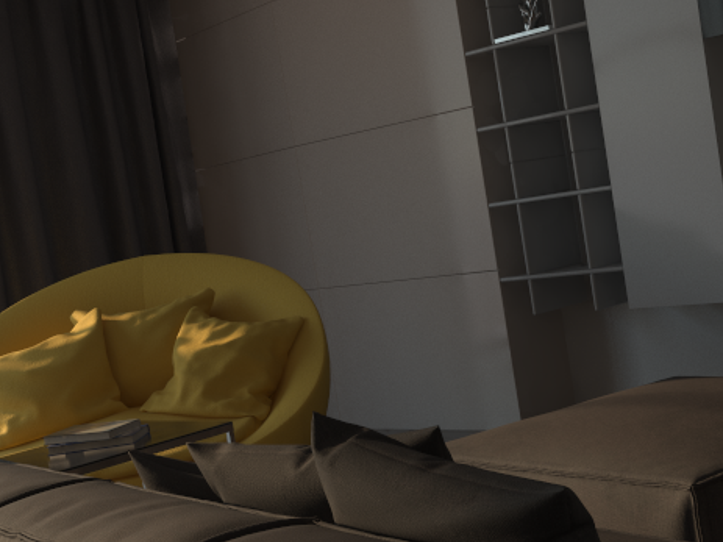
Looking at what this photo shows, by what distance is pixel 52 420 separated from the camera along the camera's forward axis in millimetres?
4815

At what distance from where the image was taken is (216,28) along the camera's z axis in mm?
7089

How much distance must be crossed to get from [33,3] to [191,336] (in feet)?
8.58

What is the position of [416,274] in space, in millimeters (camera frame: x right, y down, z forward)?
(246, 15, 6198)

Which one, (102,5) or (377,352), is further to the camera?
(102,5)

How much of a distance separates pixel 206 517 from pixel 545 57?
171 inches

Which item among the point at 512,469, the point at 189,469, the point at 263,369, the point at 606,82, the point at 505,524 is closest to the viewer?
the point at 505,524

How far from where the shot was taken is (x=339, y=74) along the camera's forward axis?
250 inches

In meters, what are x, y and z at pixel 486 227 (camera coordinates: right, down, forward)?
(0.53, -0.18, 5.86)

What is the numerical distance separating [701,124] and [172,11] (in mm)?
3407

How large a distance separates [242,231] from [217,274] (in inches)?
74.0

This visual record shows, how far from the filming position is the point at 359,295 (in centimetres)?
648

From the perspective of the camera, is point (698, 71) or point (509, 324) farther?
point (509, 324)

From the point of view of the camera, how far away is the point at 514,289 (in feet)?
19.4

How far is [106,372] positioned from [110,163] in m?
2.34

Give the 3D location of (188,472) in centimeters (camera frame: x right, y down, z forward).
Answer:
(-30, 34, 233)

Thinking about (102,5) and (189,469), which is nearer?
(189,469)

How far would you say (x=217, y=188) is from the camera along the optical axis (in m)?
7.35

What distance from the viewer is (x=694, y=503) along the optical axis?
9.43 ft

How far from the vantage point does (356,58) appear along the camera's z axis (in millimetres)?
6263

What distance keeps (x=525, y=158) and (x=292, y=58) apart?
1.40 meters

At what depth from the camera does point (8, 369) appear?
4.92 m

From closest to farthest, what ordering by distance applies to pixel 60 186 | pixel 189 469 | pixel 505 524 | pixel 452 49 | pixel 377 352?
pixel 505 524, pixel 189 469, pixel 452 49, pixel 377 352, pixel 60 186
